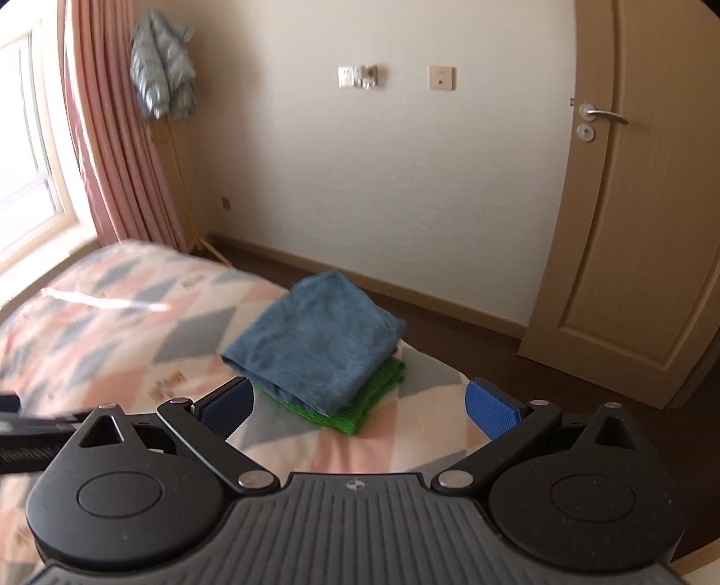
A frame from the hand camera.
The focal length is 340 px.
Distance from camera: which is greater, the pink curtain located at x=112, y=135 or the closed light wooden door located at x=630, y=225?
pink curtain

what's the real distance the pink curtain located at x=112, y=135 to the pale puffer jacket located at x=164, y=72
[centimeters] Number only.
44.4

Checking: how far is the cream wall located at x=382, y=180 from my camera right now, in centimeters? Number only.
136.4

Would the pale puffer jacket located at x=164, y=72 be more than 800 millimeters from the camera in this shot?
yes

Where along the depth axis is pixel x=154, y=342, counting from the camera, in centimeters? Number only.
61.0

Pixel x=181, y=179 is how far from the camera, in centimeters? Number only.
176.7

